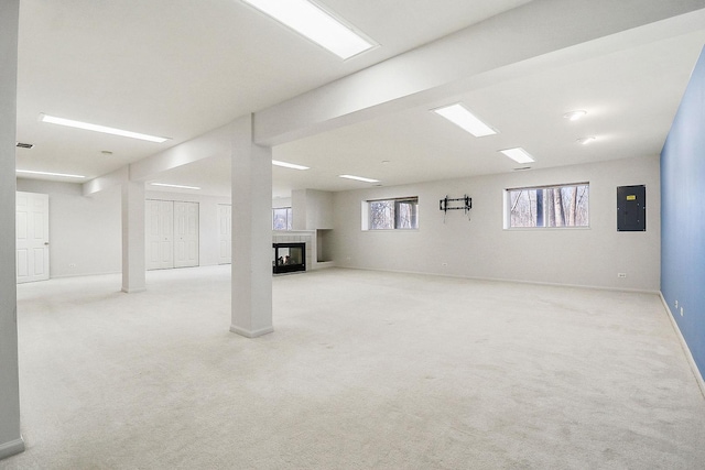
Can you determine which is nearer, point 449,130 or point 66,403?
point 66,403

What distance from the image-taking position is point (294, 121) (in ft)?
11.8

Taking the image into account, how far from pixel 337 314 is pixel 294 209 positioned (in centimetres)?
691

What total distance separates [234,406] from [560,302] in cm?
549

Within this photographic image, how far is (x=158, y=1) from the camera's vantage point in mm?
2088

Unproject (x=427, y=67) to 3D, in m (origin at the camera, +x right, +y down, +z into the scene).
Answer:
(0.55, -1.22, 2.53)

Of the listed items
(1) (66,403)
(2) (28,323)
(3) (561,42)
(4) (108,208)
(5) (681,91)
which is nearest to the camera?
(3) (561,42)

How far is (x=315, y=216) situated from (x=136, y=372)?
872 cm

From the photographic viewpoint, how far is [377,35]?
96.5 inches

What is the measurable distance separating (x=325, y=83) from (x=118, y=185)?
22.9ft

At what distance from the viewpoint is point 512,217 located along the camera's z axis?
8.70 metres

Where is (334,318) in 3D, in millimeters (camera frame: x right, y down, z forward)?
(-254, 1170, 4844)

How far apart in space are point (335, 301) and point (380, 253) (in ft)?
16.3

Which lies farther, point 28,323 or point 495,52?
point 28,323

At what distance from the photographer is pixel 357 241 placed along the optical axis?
1149 centimetres

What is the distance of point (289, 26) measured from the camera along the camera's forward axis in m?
2.37

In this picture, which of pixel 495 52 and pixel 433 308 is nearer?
pixel 495 52

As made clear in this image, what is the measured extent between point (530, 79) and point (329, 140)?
9.54 feet

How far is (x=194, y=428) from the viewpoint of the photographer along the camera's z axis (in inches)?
83.0

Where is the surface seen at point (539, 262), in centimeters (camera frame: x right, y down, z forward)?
(424, 63, 788)

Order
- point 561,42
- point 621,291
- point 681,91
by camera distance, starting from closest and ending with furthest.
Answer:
1. point 561,42
2. point 681,91
3. point 621,291

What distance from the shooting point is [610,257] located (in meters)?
6.98

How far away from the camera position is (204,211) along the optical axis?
40.5ft
